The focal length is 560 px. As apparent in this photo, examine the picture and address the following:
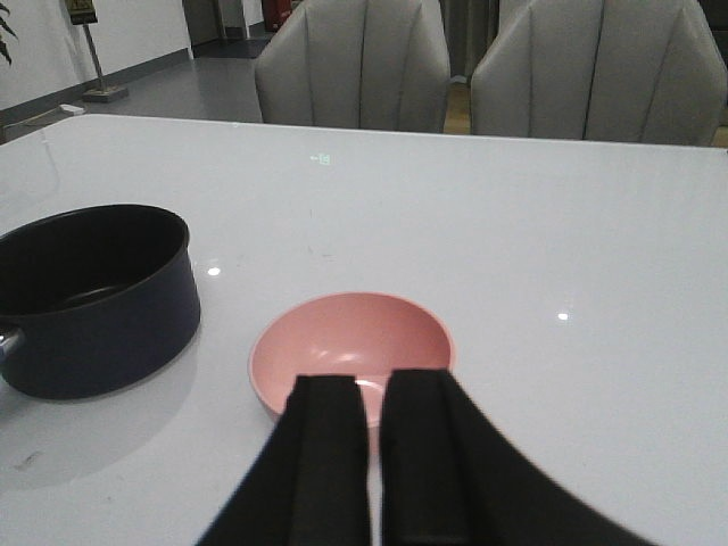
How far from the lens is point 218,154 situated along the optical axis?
34.63 inches

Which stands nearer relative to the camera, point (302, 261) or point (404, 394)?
point (404, 394)

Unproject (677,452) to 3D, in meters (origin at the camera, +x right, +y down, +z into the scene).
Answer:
(0.200, 0.122, 0.357)

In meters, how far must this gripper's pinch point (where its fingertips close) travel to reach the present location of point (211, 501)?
0.271

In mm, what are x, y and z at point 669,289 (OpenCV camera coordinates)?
(277, 27, 508)

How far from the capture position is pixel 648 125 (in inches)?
44.04

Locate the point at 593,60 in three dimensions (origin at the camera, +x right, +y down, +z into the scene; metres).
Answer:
(0.478, -0.410, 1.164)

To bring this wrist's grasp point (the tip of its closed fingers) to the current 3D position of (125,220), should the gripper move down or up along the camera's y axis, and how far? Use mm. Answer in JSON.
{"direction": "up", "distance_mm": 69}

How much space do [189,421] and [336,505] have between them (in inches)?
14.01

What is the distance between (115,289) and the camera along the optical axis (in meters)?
0.541

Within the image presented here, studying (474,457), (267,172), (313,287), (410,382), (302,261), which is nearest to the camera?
(474,457)

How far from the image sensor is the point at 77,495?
35.2cm

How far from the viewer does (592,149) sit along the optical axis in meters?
0.813

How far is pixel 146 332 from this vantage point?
421 millimetres

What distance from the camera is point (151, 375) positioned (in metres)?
0.442

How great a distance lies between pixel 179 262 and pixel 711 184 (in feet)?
2.070

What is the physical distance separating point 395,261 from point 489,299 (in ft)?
0.361

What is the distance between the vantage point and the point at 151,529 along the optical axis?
1.079 feet

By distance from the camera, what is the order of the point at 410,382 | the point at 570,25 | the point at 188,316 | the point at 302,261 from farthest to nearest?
the point at 570,25, the point at 302,261, the point at 188,316, the point at 410,382

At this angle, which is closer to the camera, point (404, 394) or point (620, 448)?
point (404, 394)

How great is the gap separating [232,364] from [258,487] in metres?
0.386

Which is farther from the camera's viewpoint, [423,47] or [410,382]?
[423,47]

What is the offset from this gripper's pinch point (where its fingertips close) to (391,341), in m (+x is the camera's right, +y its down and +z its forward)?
(0.020, 0.030, 0.304)

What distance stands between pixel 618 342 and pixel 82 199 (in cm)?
66.6

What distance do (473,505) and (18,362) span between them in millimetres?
416

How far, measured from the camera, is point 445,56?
1.209m

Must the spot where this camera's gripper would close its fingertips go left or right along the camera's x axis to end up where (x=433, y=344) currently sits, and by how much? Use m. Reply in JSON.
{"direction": "right", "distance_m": 0.048}
